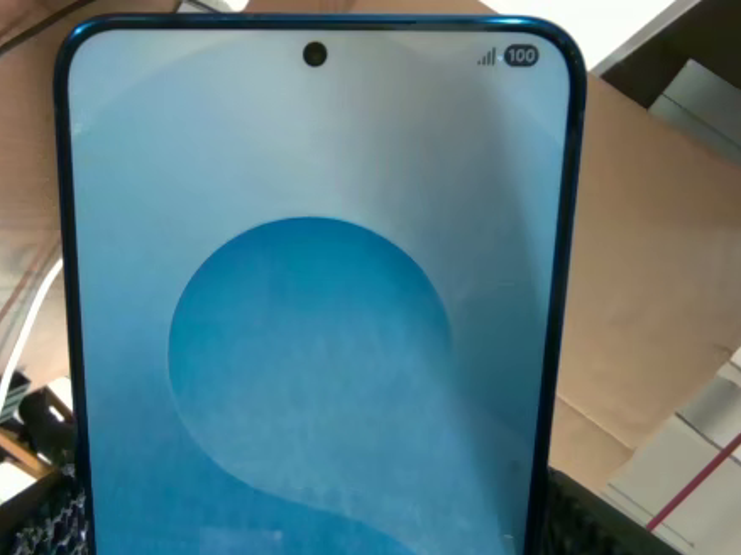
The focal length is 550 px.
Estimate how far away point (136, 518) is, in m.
0.088
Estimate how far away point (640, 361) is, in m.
0.809
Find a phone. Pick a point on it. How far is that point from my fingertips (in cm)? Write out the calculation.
Where the fingertips would meet: at (306, 500), depth ≈ 9.5 cm
Phone: at (320, 161), depth ≈ 7.7 cm
Forward = object depth − fingertip depth = 7.7 − 9.5 = -1.8 cm
Right of the fingertips ≈ 0.2 cm
Down from the fingertips ≈ -5.4 cm
Total distance = √(forward² + right² + down²) = √((-1.8)² + 0.2² + (-5.4)²) = 5.7 cm
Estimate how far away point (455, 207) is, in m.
0.078
